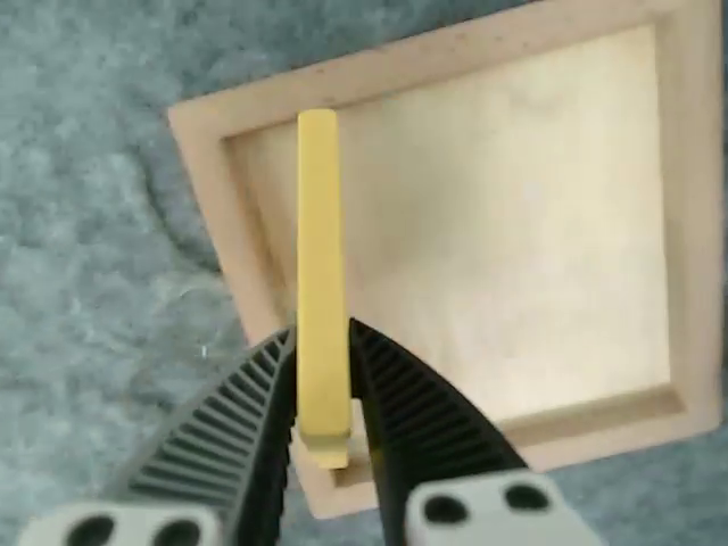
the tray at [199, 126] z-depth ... 0.125 m.
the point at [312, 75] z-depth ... 0.123 m.
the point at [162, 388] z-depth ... 0.148 m.
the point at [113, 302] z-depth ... 0.140 m.
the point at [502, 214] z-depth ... 0.140 m.
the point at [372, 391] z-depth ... 0.101 m.
